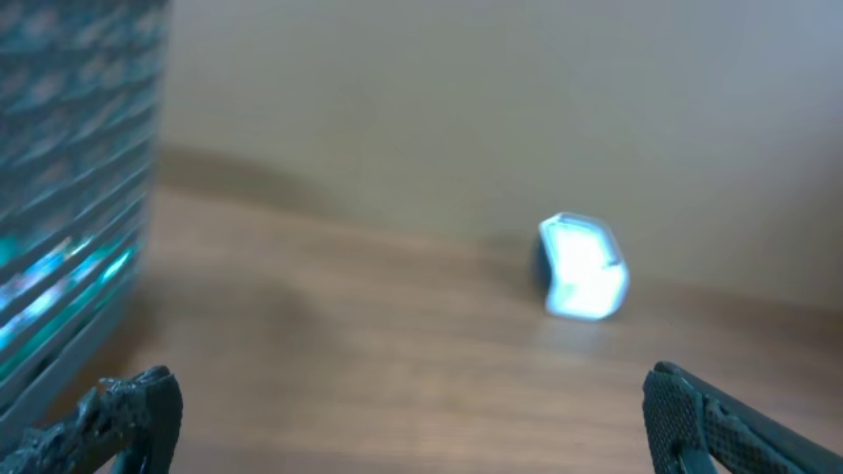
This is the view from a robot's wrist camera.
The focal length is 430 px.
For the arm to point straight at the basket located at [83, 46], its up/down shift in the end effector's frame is 6.5 cm up.
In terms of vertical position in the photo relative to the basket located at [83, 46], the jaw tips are further down.
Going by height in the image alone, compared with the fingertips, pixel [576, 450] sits lower.
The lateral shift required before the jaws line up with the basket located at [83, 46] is 16.2 cm to the left.
